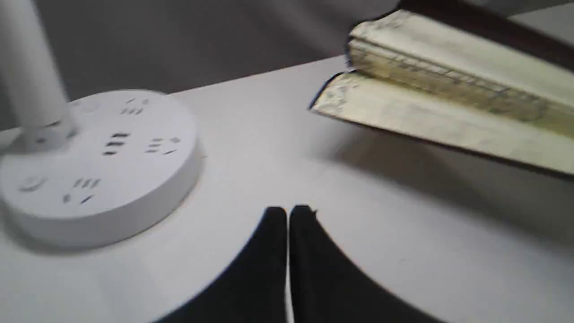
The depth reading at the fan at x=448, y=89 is 274 mm.
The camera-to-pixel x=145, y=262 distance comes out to 274 mm.
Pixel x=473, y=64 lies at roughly 270 mm from the camera.
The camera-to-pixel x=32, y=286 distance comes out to 261 mm.
